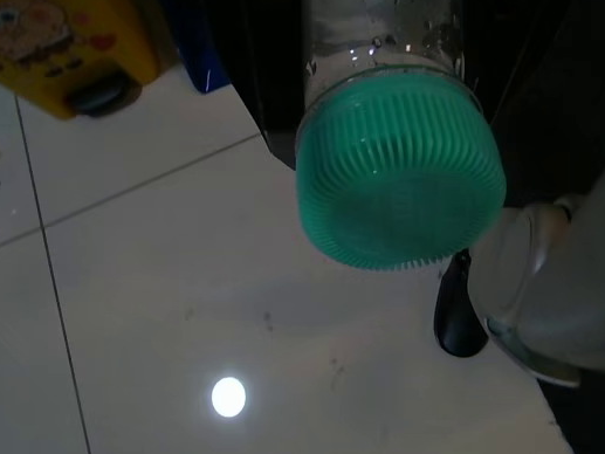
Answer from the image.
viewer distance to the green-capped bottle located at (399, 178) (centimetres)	6
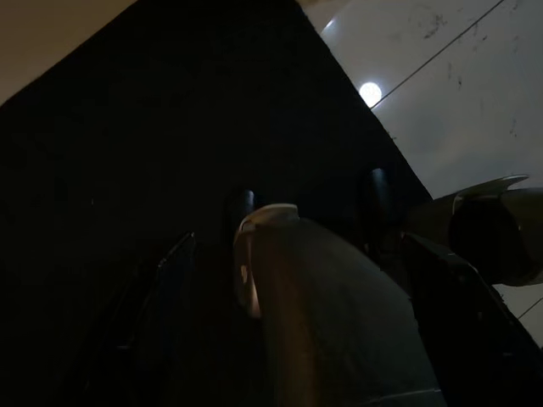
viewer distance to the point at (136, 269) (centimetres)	8
